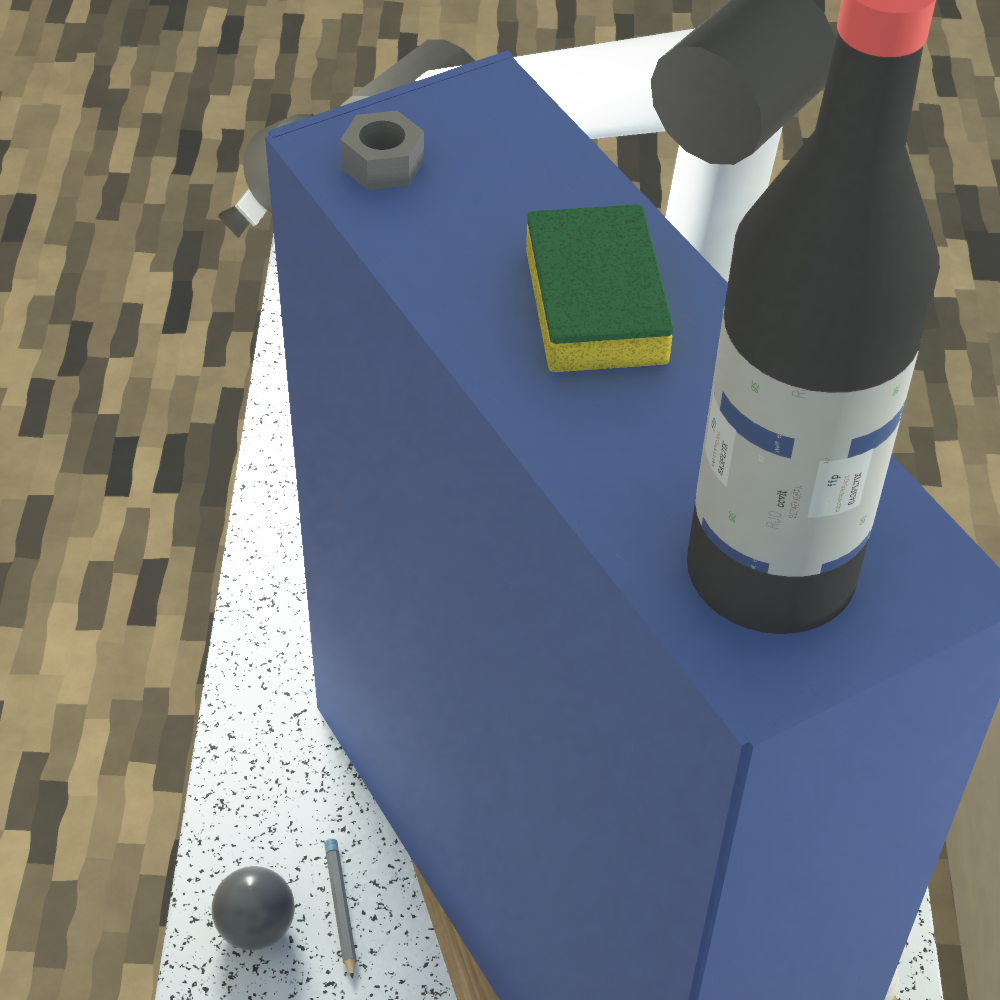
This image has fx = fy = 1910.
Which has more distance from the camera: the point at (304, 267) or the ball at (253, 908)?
the ball at (253, 908)
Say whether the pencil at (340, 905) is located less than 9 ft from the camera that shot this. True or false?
true
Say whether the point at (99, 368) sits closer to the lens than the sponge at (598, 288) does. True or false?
false
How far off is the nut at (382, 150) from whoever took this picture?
approx. 3 ft
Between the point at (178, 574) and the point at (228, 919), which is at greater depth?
the point at (178, 574)
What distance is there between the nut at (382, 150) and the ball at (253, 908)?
approx. 2 ft
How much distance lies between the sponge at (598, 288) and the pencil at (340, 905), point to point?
approx. 2 ft
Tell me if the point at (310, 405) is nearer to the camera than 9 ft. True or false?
true
